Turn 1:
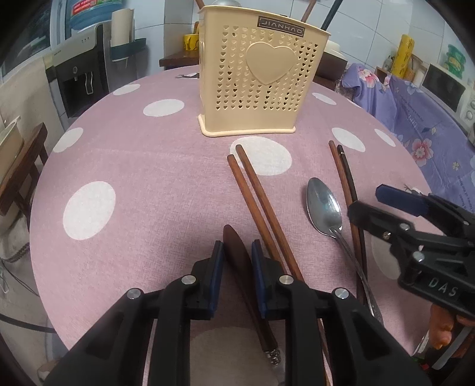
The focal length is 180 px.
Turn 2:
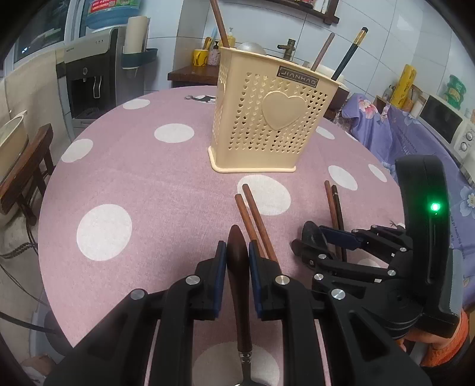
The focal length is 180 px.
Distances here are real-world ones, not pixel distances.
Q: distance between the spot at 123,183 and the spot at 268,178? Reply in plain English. Roughly 7.7 in.
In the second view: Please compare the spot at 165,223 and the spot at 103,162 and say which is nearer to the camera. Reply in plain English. The spot at 165,223 is in front.
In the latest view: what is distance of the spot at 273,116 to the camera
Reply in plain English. Estimated at 7.5 in.
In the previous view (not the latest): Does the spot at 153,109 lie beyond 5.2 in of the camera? yes
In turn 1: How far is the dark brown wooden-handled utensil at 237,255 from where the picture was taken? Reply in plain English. 4.8 in from the camera.
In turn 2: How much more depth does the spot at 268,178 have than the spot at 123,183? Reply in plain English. by 2.3 in
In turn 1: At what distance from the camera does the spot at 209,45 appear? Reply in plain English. Depth: 4.8 in.
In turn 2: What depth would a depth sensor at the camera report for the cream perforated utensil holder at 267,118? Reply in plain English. 7.5 in or so.
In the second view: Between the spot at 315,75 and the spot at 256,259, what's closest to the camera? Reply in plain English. The nearer one is the spot at 256,259.
